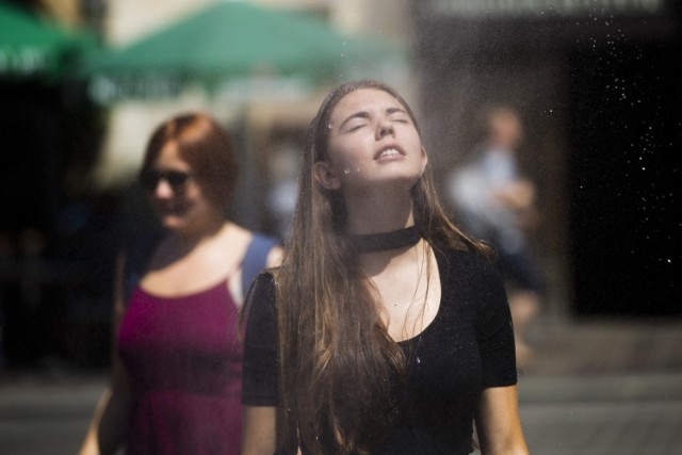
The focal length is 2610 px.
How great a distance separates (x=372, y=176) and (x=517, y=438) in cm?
49

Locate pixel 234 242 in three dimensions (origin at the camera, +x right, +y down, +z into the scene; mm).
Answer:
(-240, 34, 5898)

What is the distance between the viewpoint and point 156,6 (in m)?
18.8

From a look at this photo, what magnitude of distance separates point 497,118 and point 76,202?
16.9 m

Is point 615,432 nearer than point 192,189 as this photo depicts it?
No

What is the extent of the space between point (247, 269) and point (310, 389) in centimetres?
166

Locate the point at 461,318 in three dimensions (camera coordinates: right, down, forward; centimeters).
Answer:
(19, 15, 420)

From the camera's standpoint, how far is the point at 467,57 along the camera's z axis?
470 cm

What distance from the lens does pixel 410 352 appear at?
4.11 meters

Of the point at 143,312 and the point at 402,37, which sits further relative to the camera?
the point at 402,37

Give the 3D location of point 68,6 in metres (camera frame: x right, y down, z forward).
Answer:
(-2.29, -1.86, 21.98)

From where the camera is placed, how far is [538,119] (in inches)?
189

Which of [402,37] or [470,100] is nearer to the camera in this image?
[470,100]

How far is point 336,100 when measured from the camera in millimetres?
4340

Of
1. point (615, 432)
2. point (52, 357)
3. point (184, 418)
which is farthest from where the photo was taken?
point (52, 357)

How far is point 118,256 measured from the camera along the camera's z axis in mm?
6480

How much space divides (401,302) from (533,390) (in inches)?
464

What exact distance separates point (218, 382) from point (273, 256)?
33 cm

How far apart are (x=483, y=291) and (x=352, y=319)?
0.25m

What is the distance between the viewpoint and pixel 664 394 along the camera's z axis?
17.1m

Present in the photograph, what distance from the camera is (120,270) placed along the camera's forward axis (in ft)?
20.6

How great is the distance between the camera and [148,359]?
578 centimetres

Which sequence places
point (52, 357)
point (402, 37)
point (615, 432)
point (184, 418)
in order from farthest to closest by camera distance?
point (52, 357) → point (615, 432) → point (402, 37) → point (184, 418)
